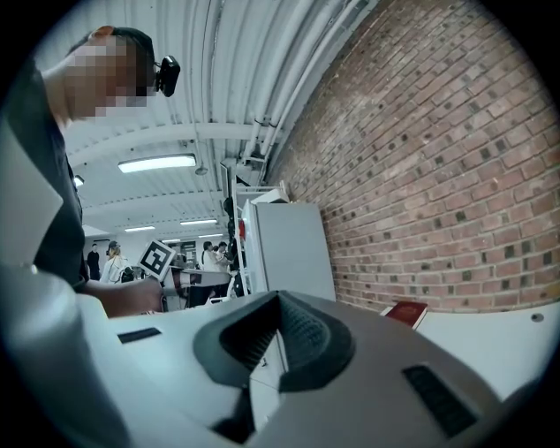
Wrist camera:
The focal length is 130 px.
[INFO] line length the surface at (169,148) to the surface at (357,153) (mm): 2505
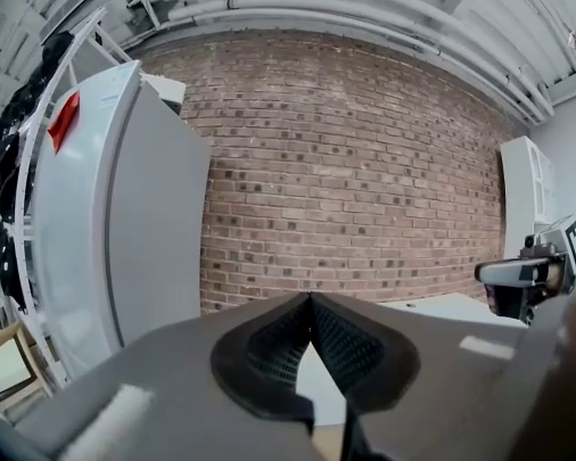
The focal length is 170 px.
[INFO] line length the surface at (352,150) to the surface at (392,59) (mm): 923
